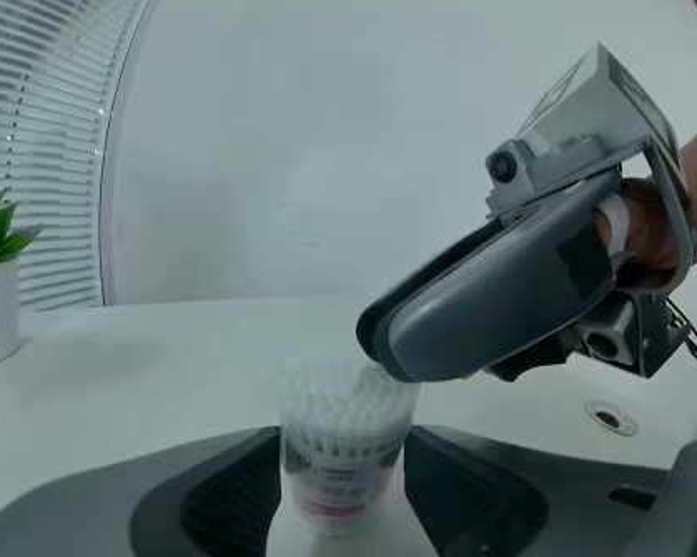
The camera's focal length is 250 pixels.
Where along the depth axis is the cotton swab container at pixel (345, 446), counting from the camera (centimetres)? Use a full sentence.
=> The cotton swab container at pixel (345, 446) sits 7.3 centimetres from the camera.
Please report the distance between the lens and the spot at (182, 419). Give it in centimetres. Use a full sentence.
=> From where the picture was taken, the spot at (182, 419) is about 14.9 centimetres away.
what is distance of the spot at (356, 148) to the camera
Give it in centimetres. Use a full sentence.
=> The z-distance from the camera to the spot at (356, 148) is 58.3 centimetres.
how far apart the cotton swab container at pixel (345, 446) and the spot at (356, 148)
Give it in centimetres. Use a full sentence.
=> The vector from the cotton swab container at pixel (345, 446) to the spot at (356, 148) has a length of 63.2 centimetres.
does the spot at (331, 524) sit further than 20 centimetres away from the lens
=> no
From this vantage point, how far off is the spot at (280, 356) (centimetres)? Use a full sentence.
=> From where the picture was taken, the spot at (280, 356) is about 27.1 centimetres away.
